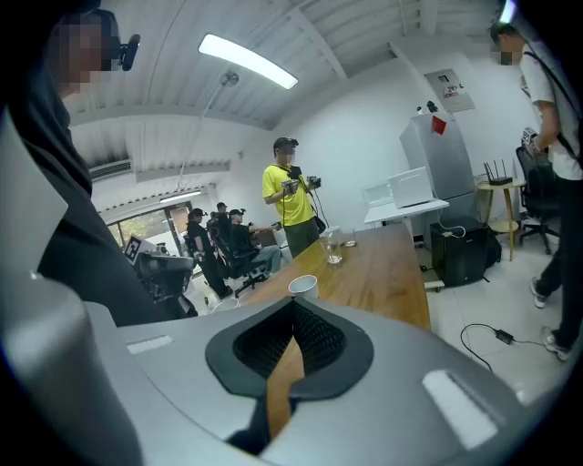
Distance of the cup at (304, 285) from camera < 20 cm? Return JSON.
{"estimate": false}
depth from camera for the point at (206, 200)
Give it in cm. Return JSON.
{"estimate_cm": 434}
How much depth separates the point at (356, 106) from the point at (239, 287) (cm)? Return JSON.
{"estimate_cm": 79}
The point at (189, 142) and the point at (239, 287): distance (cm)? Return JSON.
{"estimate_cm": 278}
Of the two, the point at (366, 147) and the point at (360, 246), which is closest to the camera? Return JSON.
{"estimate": "point at (360, 246)"}
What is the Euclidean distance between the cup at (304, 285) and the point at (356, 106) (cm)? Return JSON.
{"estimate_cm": 237}
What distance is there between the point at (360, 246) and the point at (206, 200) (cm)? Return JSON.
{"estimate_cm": 514}
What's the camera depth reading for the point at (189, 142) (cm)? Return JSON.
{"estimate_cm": 188}
